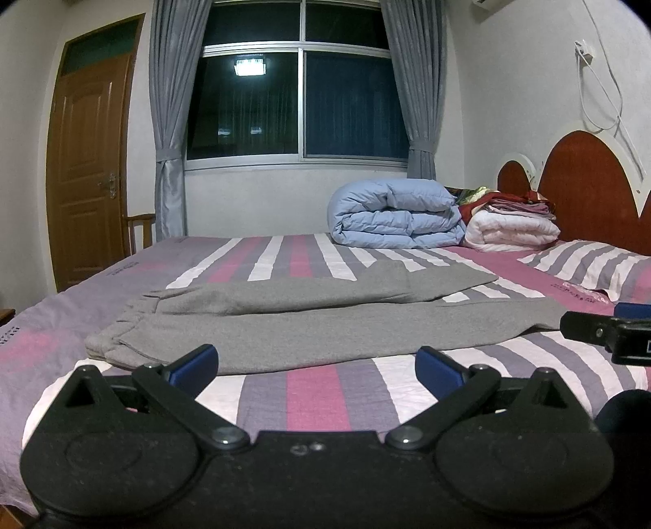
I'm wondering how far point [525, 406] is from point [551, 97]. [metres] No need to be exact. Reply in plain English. The segment joining point [551, 97] and point [525, 406] has a length of 1.82 metres.
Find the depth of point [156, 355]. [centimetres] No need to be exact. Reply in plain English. From where the picture was taken, point [156, 355] is about 34 centimetres away.
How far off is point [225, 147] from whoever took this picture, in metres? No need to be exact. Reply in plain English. Relative to the camera, point [225, 147] sits at a depth of 1.89 metres.
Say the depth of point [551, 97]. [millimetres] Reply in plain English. Measured from the camera, point [551, 97] is 1032 millimetres away.
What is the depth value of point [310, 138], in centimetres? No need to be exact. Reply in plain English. In camera coordinates, point [310, 138] has a depth of 196 centimetres.
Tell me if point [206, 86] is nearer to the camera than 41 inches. No.
